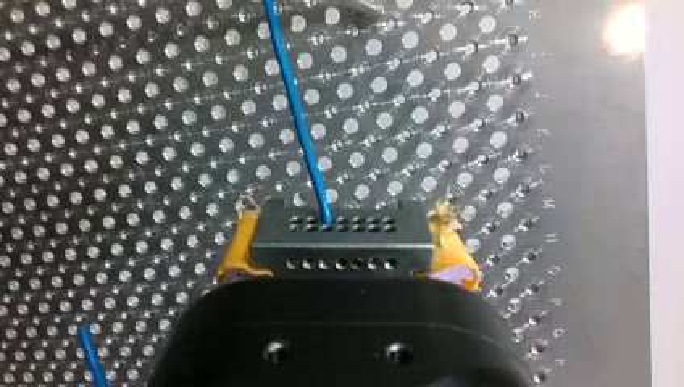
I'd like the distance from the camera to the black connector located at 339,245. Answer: 10.9 cm.
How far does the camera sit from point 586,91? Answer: 27.6 cm.
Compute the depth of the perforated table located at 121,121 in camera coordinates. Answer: 31.4 cm.
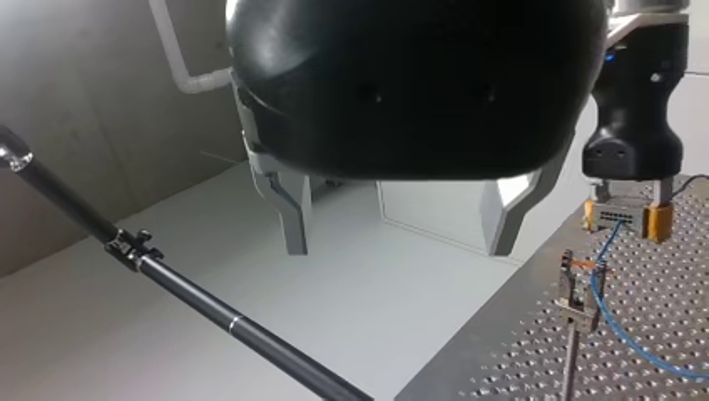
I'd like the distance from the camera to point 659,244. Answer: 65.3 cm.
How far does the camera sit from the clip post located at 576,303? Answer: 40.1 cm.
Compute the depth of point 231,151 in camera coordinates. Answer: 279.0 cm.
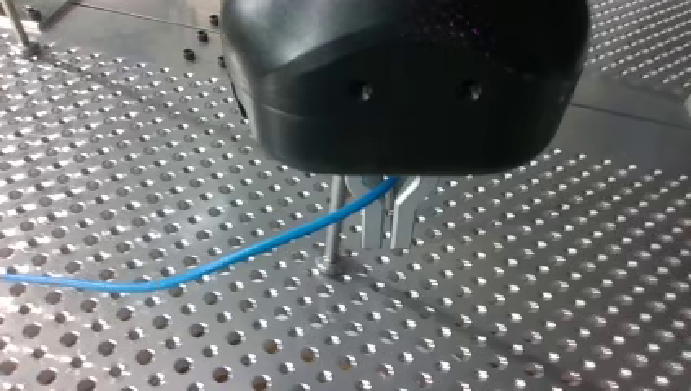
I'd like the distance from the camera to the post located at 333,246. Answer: 27.7 cm.
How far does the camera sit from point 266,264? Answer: 28.9 cm.
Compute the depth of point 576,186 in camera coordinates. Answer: 36.2 cm.
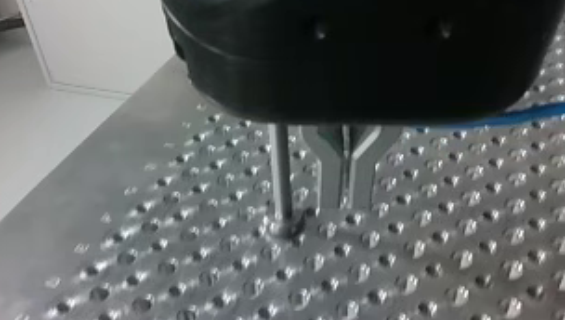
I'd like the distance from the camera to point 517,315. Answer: 21.8 cm.
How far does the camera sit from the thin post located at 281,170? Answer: 24.4 cm.
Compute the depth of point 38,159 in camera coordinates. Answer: 147.6 cm.
